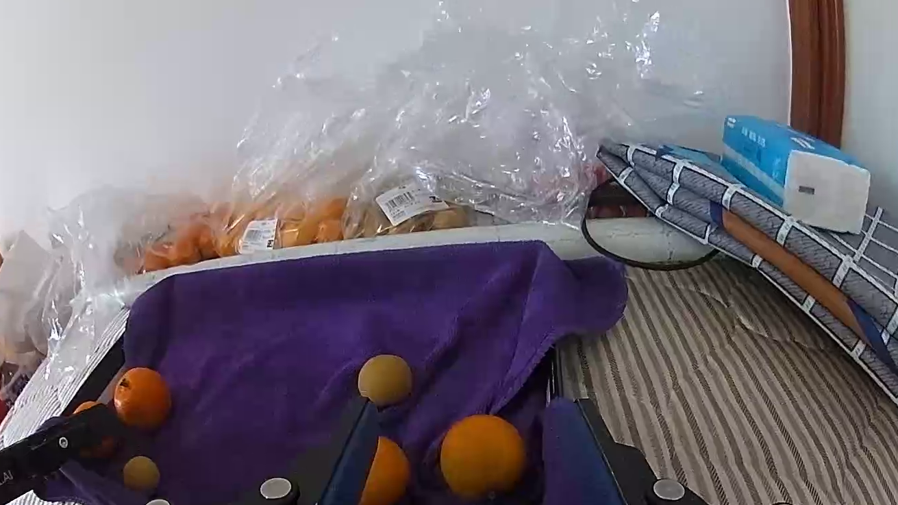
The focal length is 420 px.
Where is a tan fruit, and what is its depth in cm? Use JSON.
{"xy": [385, 379], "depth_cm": 20.4}
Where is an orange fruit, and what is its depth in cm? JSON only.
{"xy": [483, 457], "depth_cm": 14.8}
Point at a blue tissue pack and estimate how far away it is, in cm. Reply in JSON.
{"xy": [793, 173], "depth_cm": 22.9}
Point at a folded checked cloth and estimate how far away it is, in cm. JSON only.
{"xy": [807, 251], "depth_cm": 18.0}
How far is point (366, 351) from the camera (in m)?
0.240
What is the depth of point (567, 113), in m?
0.257
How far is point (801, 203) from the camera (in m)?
0.236
